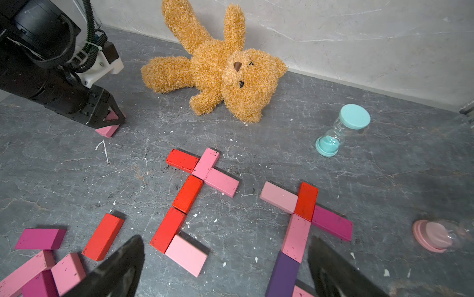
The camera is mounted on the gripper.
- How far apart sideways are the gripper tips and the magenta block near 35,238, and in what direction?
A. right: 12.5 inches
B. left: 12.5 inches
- B
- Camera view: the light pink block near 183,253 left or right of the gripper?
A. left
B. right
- A
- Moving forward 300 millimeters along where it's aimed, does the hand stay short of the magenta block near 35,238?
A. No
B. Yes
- A
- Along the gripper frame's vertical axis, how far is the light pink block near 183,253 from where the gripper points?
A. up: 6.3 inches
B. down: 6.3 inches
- B
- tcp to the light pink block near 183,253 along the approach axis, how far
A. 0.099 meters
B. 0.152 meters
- A
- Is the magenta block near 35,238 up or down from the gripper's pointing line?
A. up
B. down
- B
